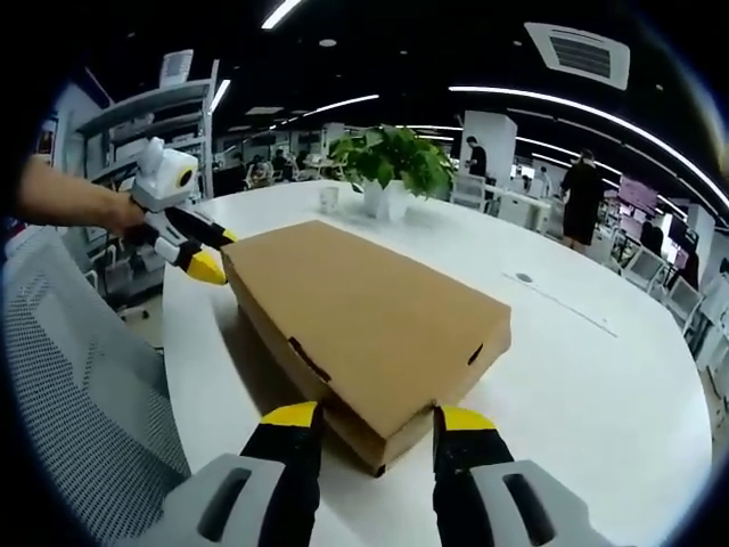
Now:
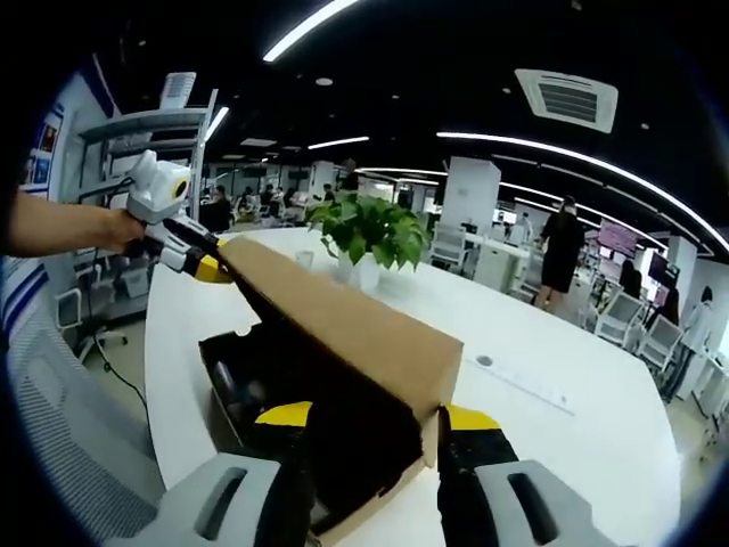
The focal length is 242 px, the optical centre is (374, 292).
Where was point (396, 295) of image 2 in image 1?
[425, 225]
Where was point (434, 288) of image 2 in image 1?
[463, 222]
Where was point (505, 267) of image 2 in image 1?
[526, 217]
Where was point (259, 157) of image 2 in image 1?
[266, 125]
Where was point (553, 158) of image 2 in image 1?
[569, 113]
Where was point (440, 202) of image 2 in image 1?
[456, 156]
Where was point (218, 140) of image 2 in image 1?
[222, 113]
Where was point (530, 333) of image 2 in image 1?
[562, 264]
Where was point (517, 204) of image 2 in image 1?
[535, 160]
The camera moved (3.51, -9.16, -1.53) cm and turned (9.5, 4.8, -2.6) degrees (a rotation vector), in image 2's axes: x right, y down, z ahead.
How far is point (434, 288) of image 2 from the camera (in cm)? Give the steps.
In image 1: (463, 222)
Lens distortion: too large to triangulate
Depth by eye ≈ 89.0 cm
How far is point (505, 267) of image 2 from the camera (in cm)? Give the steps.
In image 1: (526, 217)
Lens distortion: too large to triangulate
Depth by eye ≈ 277.5 cm
